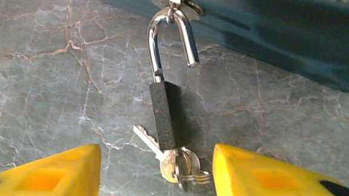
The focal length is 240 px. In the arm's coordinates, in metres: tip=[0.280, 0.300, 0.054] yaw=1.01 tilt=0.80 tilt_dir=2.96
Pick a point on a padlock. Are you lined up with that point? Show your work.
Padlock: pixel (164, 111)
Where the gripper would land if it went straight down: (169, 152)
Offset right in the picture ≈ 0.000 m
Offset up in the picture ≈ 0.017 m
Picture right, in the arm's axes = (cos(yaw), sin(yaw)) = (cos(1.01), sin(1.01)) = (0.532, 0.847)
Picture up, in the arm's axes = (-sin(yaw), cos(yaw)) = (-0.847, 0.532)
Move = offset right * picture right + offset up * picture up = 0.000 * (0.532, 0.847) + 0.017 * (-0.847, 0.532) = (-0.014, 0.009) m
Target = tip + move = (0.280, 0.300) + (-0.014, 0.009) = (0.266, 0.309) m
Distance to move = sqrt((-0.014)^2 + 0.009^2) = 0.017 m
Lined up (within 0.02 m)? 0.017 < 0.02, so yes
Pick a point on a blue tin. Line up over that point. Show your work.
Blue tin: pixel (251, 26)
Where the gripper would land if it went straight down: (169, 152)
Offset right in the picture ≈ 0.039 m
Offset up in the picture ≈ 0.045 m
Picture right, in the arm's axes = (cos(yaw), sin(yaw)) = (cos(1.01), sin(1.01)) = (0.532, 0.847)
Picture up, in the arm's axes = (-sin(yaw), cos(yaw)) = (-0.847, 0.532)
Move = offset right * picture right + offset up * picture up = 0.039 * (0.532, 0.847) + 0.045 * (-0.847, 0.532) = (-0.017, 0.057) m
Target = tip + move = (0.280, 0.300) + (-0.017, 0.057) = (0.263, 0.357) m
Distance to move = sqrt((-0.017)^2 + 0.057^2) = 0.059 m
Lined up to begin with (within 0.02 m)? 0.059 >= 0.02, so no
